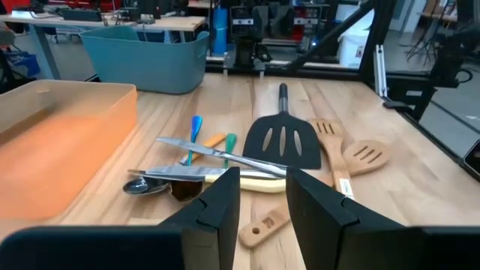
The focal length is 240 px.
Camera directions only: what left/right, up/down and forward/back move takes the silver knife near <275, 169> to the blade near <192, 146>? Give it in centimeters. No need to be exact. Positive means left and up and forward. Answer in JSON.
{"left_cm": 12, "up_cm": 3, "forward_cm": 3}
If the robot picked up the blade near <192, 146>, would it need to carry it left or right to reach the wooden spatula near <367, 154>? Answer in JSON.
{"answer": "right"}
If the camera-carrying gripper advances 40 centimeters, do the fingertips travel past the point even with the wooden spatula near <367, 154>? Answer in JSON.
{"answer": true}
